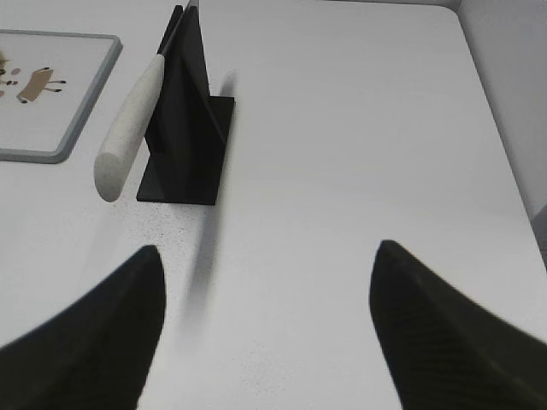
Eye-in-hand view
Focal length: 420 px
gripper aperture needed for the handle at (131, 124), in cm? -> ~2.1 cm.
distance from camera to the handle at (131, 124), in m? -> ~0.275 m.
